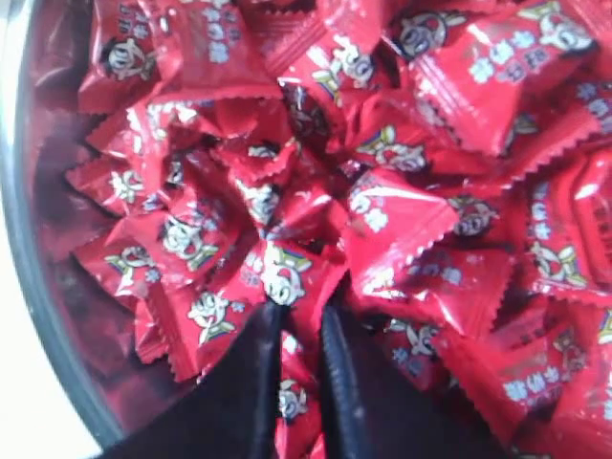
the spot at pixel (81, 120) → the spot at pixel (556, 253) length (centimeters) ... 14
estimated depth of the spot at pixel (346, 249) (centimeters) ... 11
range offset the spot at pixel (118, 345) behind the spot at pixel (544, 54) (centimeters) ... 5
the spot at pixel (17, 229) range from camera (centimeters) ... 14
